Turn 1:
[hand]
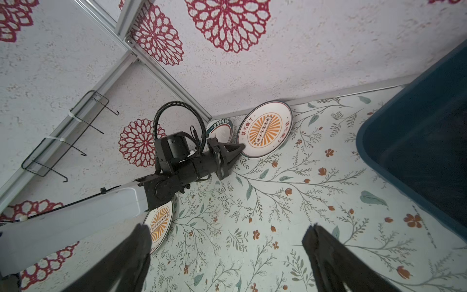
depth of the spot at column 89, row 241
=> 50.1 cm.
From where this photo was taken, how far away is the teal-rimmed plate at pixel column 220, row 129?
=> 61.9 cm.
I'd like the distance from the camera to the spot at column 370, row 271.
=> 6.2 cm.
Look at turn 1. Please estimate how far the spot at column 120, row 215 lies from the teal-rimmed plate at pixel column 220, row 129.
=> 39.9 cm.
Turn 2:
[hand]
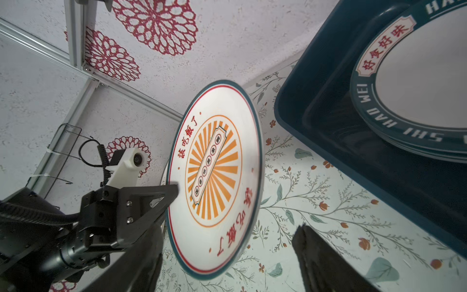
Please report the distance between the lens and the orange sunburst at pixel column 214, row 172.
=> 16.6 cm.
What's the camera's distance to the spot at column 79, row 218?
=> 18.6 cm.
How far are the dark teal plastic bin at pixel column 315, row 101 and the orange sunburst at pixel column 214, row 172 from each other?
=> 22.3 cm.
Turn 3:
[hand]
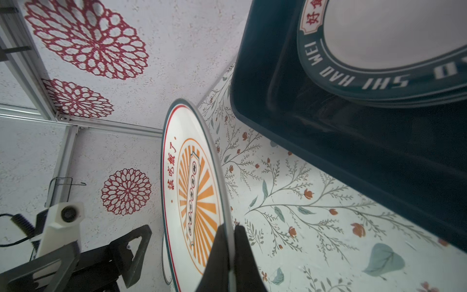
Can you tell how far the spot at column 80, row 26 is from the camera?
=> 33.4 cm.
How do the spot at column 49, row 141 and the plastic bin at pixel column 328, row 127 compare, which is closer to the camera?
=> The plastic bin at pixel column 328, row 127.
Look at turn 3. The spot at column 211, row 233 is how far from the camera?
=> 12.6 cm.
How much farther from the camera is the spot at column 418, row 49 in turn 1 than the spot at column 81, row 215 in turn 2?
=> 10.9 cm.
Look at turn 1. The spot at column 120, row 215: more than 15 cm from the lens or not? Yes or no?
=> Yes.
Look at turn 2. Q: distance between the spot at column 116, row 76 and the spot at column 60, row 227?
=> 58.2 cm.
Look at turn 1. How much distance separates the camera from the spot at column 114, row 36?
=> 54.0 cm.
